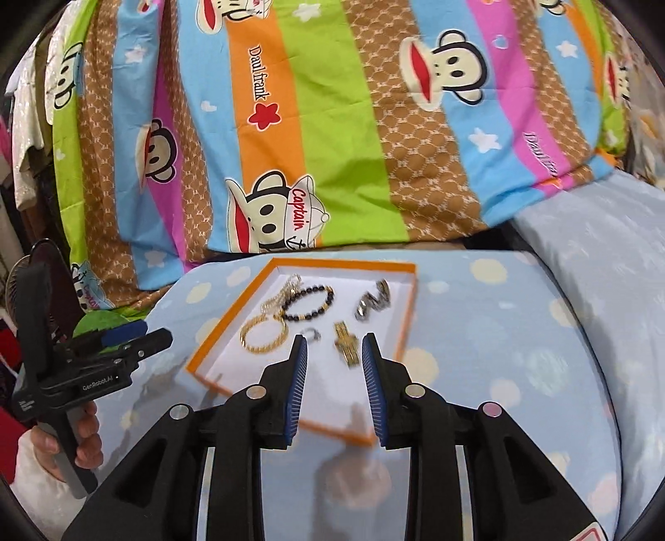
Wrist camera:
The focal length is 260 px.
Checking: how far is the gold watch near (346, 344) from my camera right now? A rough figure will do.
about 25 centimeters

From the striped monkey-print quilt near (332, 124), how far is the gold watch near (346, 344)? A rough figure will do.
about 40 centimeters

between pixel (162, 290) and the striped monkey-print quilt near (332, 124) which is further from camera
pixel (162, 290)

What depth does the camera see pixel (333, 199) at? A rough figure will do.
about 46 centimeters

